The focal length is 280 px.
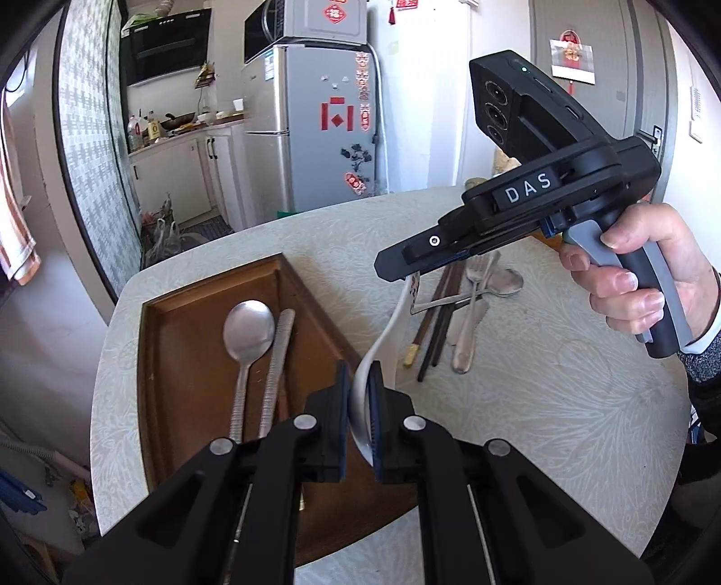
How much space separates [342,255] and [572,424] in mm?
318

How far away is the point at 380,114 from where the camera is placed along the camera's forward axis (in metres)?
0.881

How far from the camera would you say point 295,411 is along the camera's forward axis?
0.179 metres

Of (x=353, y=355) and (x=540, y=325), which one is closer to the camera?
(x=353, y=355)

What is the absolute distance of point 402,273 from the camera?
0.146 meters

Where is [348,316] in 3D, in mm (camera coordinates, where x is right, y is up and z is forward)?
(-10, -17, 265)

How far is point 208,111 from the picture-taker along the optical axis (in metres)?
1.627

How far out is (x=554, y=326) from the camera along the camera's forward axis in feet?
0.811

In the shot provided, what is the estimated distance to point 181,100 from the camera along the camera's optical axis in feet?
4.823

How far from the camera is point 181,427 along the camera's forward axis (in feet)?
0.517

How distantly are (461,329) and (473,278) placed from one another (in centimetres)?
8.8

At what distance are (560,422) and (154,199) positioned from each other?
222.4 cm

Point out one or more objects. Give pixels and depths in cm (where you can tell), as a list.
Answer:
- white spoon [387,328]
- wooden tray [189,360]: 20.6 cm

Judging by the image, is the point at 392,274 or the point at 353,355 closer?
the point at 392,274

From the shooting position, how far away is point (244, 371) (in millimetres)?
198

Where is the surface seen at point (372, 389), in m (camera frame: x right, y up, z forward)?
(0.005, -0.034, 0.098)

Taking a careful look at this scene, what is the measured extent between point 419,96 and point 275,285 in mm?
868
